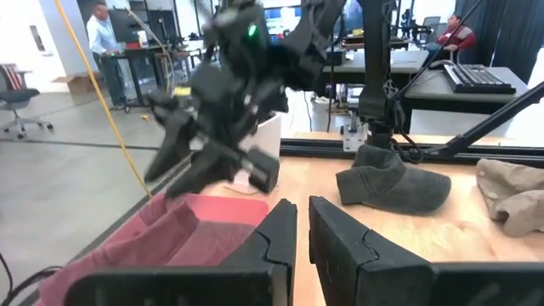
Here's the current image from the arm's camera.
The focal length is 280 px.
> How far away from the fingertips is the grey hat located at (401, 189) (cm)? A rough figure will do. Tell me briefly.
Close to 42 cm.
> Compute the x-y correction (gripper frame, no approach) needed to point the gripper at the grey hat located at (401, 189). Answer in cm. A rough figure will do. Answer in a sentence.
It's 21 cm right and 16 cm down in the gripper's frame.
